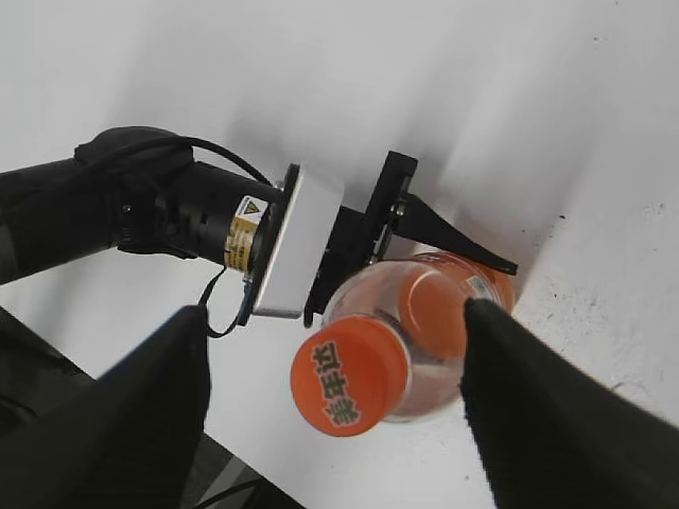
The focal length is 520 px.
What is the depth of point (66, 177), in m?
0.280
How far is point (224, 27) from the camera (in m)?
0.436
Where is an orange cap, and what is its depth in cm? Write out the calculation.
Location: (350, 368)
Endpoints: (298, 408), (400, 345)
Span in the image = √((400 - 298)² + (408 - 345)²) = 120 px
True span ≈ 3.3 cm
Depth = focal length × true span / span in the image = 520 × 3.3 / 120 = 14.3 cm
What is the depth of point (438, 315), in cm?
17.9
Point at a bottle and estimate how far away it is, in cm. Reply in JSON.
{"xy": [385, 357], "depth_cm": 14.1}
